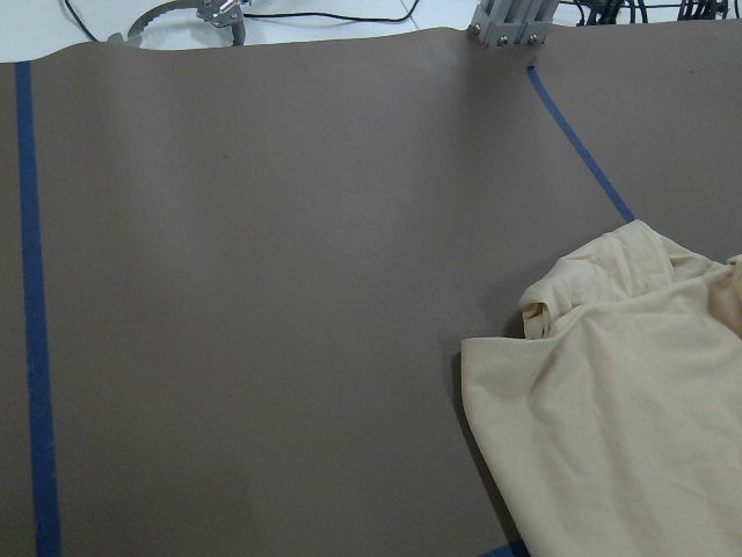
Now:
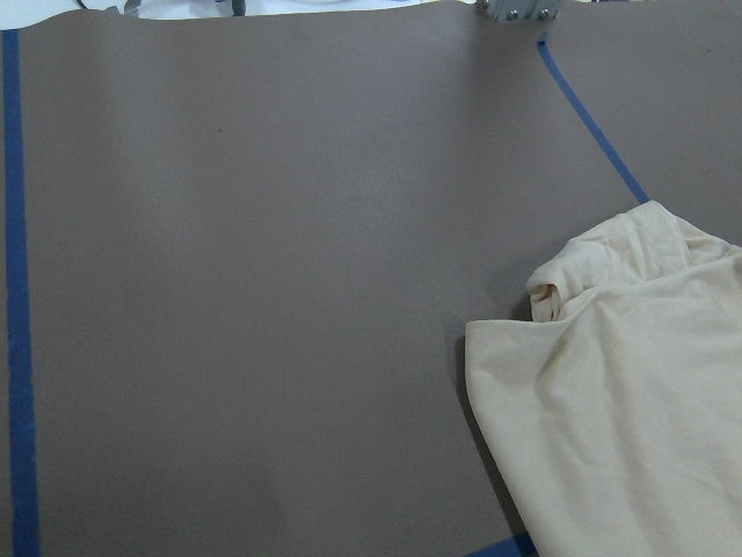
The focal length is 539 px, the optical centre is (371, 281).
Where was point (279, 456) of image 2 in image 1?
[286, 470]
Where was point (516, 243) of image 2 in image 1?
[508, 262]
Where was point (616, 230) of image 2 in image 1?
[603, 249]
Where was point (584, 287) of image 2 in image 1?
[573, 304]
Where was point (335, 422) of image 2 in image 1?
[338, 437]
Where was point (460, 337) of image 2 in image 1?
[456, 353]
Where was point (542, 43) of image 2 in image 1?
[531, 68]
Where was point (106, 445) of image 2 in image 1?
[121, 461]
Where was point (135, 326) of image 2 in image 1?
[147, 347]
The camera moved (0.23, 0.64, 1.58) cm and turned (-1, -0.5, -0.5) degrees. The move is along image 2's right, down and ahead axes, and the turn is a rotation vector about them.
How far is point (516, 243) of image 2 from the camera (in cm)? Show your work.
In image 1: (508, 262)
Lens distortion: small
Corrected for the turn = (508, 262) rotated by (1, 0.5, 0.5) degrees = (513, 254)
Disparity in y = 254 - 243 = 11 px
Pixels from centre = 254 - 281 = -27 px
Depth = (focal length * move down - pixels from centre * move ahead) / disparity = (539 * 0.64 - (-27) * 1.58) / 11 = (344.96 - (-42.66)) / 11 = 387.62 / 11 = 35.2 cm
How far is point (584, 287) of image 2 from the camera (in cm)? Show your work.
In image 1: (573, 304)
Lens distortion: small
Corrected for the turn = (573, 304) rotated by (1, 0.5, 0.5) degrees = (578, 296)
Disparity in y = 296 - 287 = 9 px, too small to triangulate
Estimated depth ~ 32.2 cm
